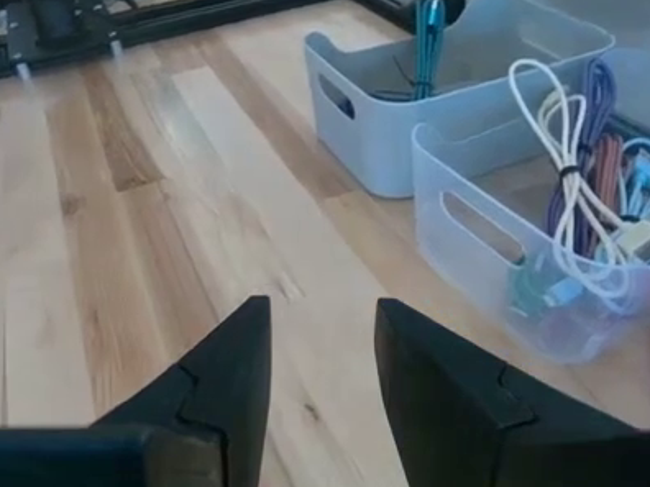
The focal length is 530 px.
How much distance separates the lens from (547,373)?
0.278 m

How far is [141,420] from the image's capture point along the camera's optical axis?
0.195ft

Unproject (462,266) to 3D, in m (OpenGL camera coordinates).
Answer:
(0.075, -0.013, -0.307)

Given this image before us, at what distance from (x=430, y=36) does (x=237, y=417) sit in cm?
43.3

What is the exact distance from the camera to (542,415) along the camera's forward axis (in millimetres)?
65

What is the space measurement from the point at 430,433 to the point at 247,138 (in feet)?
1.295

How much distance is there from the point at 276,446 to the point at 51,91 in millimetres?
462

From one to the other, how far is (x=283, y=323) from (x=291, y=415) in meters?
0.057

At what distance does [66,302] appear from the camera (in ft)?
1.047

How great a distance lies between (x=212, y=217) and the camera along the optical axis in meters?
0.375

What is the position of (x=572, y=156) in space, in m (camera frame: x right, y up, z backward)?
(0.133, 0.048, -0.304)

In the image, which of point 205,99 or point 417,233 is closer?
point 417,233

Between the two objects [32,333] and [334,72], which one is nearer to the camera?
[32,333]

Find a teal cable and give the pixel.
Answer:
(429, 28)

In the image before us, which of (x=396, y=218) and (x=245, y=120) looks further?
(x=245, y=120)

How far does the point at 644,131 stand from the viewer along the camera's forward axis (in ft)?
1.250

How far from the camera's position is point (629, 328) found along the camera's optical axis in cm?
28.0

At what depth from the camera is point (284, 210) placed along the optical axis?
1.242 feet
